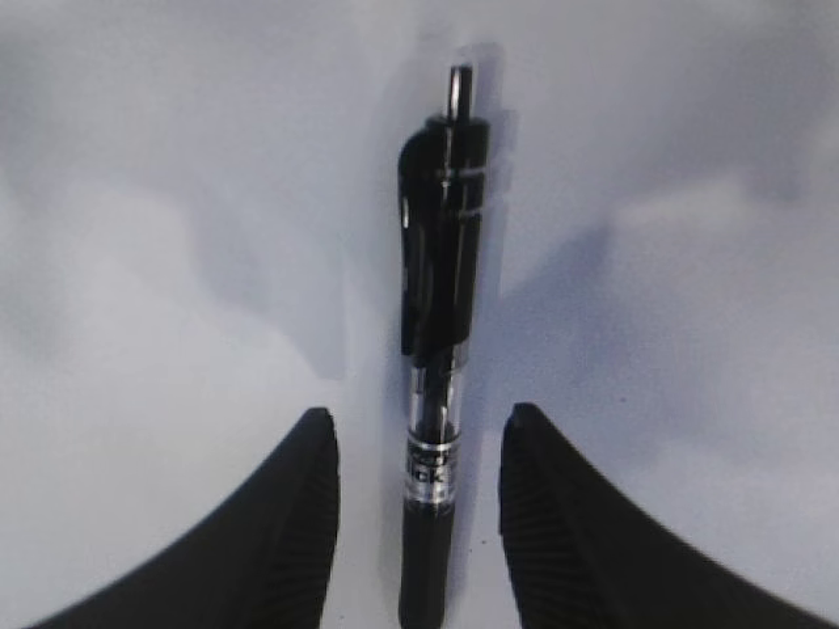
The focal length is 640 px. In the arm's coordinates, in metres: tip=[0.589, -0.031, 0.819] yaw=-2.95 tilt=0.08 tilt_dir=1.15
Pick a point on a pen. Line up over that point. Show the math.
Pen: pixel (439, 302)
Where the gripper would land: (417, 386)
Gap right in the image ≈ 0.004 m
Gap up in the image ≈ 0.019 m
Image right, in the arm's axes = (cos(yaw), sin(yaw)) = (cos(-2.95), sin(-2.95)) = (-0.982, -0.190)
Image up, in the arm's axes = (-sin(yaw), cos(yaw)) = (0.190, -0.982)
Move = gap right * image right + gap up * image up = 0.004 * (-0.982, -0.190) + 0.019 * (0.190, -0.982) = (0.000, -0.019) m
Goal = tip + move = (0.589, -0.031) + (0.000, -0.019) = (0.589, -0.050) m
Length of the move = sqrt(0.000^2 + (-0.019)^2) = 0.019 m
Lined up before the move (within 0.02 m)? 0.019 < 0.02, so yes
